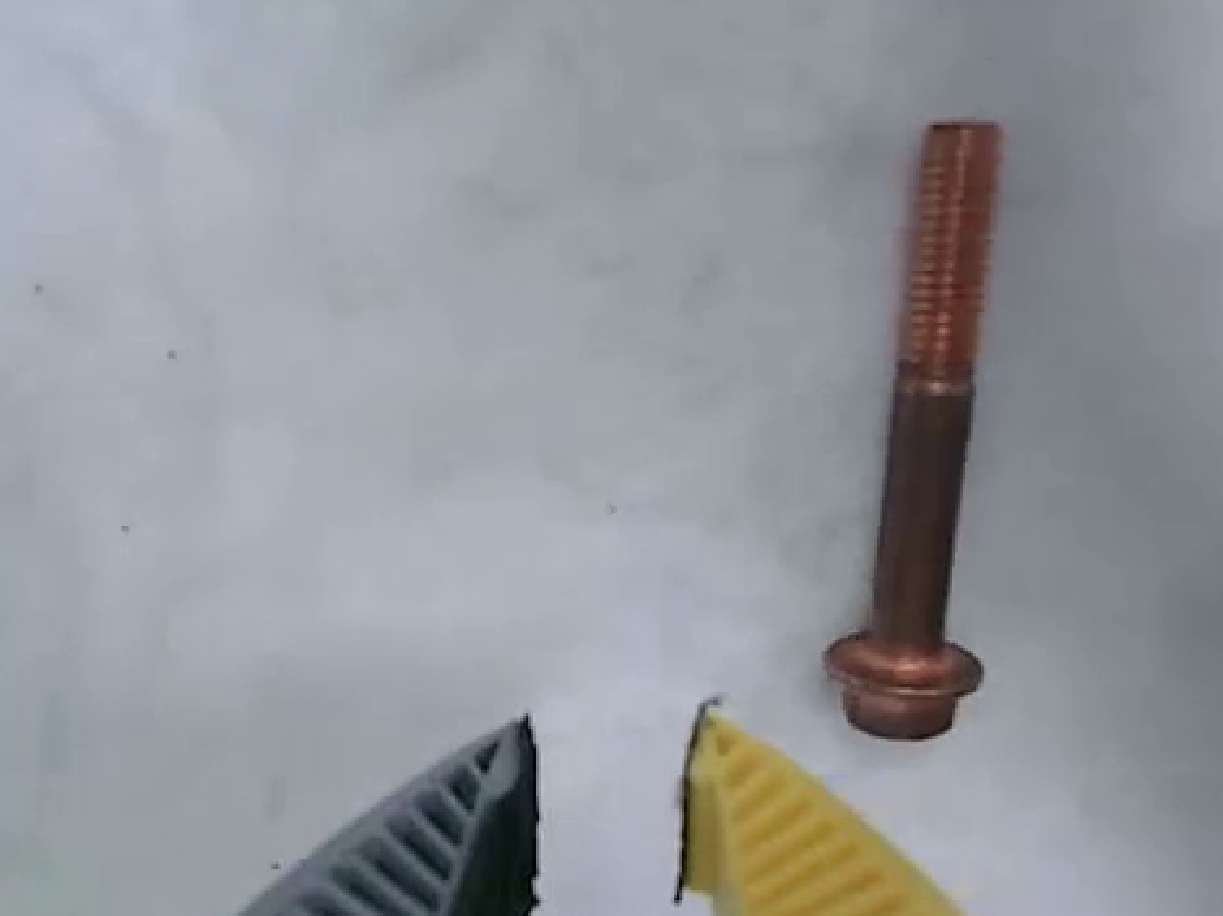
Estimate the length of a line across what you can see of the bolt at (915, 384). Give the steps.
Actual size ≈ 8.2 cm
Opposite edges: (901, 738), (925, 135)
Size in pixels = sqrt((925 - 901)^2 + (738 - 135)^2) = 603 px
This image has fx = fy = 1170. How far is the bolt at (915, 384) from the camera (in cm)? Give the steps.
Depth = focal length * actual size / size in pixels = 1170 * 8.2 / 603 = 15.9 cm
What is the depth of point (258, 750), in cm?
18.9
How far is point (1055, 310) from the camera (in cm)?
16.1
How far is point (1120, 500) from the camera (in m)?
0.167
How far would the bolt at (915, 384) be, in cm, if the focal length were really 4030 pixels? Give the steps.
Depth = focal length * actual size / size in pixels = 4030 * 8.2 / 603 = 54.8 cm
